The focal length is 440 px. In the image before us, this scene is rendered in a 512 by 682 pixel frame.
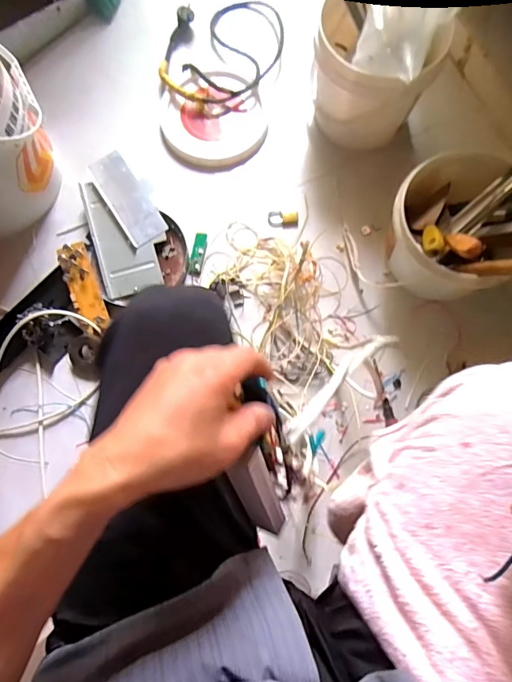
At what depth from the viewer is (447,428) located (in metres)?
0.394

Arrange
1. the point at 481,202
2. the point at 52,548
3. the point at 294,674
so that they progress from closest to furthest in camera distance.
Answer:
the point at 52,548
the point at 294,674
the point at 481,202

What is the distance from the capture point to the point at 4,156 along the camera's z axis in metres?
0.721

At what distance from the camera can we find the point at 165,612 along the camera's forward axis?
359mm

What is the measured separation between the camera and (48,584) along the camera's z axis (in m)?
0.278

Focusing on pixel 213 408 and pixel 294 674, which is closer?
pixel 213 408

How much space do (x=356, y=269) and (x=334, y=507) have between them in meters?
0.458

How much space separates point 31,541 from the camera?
0.261 meters

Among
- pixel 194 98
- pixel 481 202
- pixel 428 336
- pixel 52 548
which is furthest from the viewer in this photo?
pixel 194 98

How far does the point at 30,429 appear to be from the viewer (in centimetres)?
78.9

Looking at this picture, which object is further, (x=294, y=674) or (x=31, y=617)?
(x=294, y=674)

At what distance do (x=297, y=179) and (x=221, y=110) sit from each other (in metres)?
0.214

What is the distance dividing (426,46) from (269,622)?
778mm

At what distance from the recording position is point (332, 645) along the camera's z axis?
15.35 inches

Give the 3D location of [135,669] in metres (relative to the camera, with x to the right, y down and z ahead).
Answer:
(-0.091, 0.248, 0.336)

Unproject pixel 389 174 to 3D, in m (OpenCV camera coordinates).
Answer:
(0.285, -0.355, 0.938)

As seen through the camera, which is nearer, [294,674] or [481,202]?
[294,674]

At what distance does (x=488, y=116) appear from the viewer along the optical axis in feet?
3.020

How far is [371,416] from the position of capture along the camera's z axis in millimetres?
788

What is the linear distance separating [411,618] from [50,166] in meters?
0.911

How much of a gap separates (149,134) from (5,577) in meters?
0.849

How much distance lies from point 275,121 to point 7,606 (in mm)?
916

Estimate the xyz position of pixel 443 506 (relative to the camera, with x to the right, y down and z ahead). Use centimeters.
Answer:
(15.2, 13.5, 36.0)
